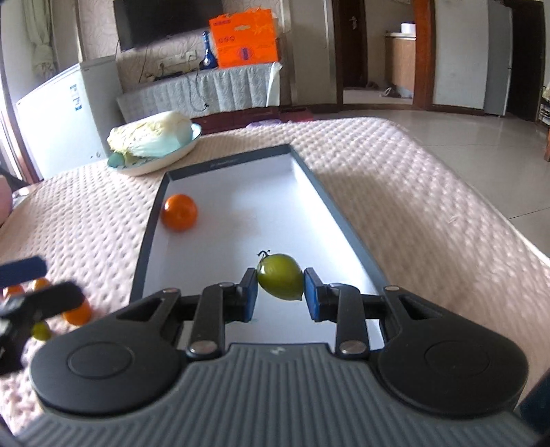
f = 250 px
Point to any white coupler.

No white coupler in view

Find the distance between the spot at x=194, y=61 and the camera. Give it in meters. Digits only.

1.8

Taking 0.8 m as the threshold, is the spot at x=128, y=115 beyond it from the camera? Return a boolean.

True

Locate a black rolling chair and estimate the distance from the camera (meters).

Black rolling chair not found

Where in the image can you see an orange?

x=179, y=212

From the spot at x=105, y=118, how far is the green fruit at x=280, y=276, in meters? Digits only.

2.0

